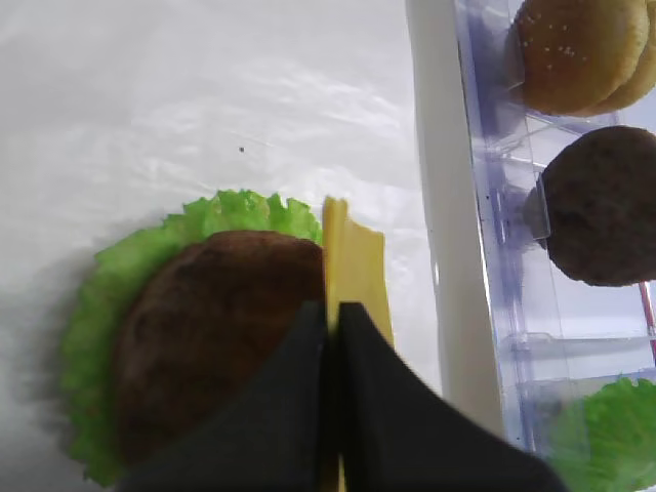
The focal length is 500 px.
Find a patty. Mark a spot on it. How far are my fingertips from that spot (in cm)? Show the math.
Where the fingertips would meet: pixel (333, 338), depth ~ 12.1 cm
Patty: pixel (215, 312), depth ~ 14.9 cm
Ahead = object depth - fingertip depth = 14.9 - 12.1 = 2.8 cm
Right of the fingertips ~ -3.5 cm
Down from the fingertips ~ -0.1 cm
Straight-line distance = sqrt(ahead**2 + right**2 + down**2) = sqrt(2.8**2 + (-3.5)**2 + (-0.1)**2) = 4.5 cm
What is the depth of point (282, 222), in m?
0.188
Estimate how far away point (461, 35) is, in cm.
33.3
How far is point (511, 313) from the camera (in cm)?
28.9
